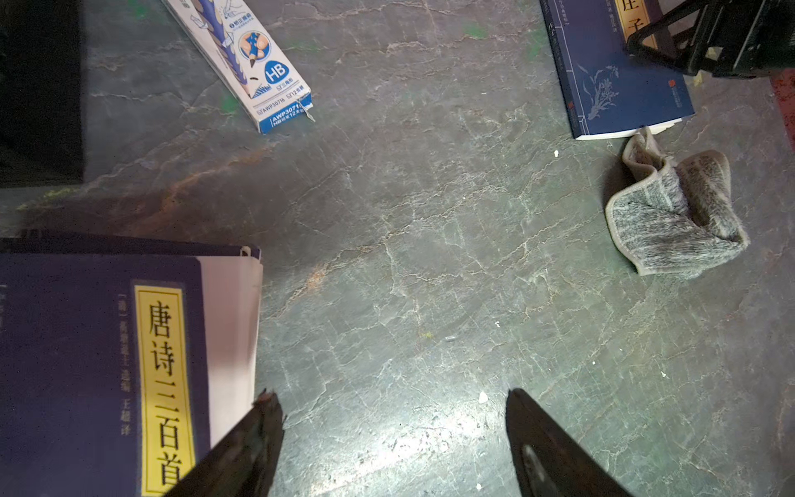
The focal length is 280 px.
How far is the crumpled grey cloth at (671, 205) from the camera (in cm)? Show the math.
True size: about 15.1 cm
Edge pixels: (652, 133), (690, 277)
Size in the image = sqrt((690 - 652)^2 + (277 - 133)^2) = 149 px
Distance = focal length * true size / size in the image = 280 * 15.1 / 149 = 28.4 cm
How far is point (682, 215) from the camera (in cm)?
28.4
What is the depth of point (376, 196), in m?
0.238
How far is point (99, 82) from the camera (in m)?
0.195
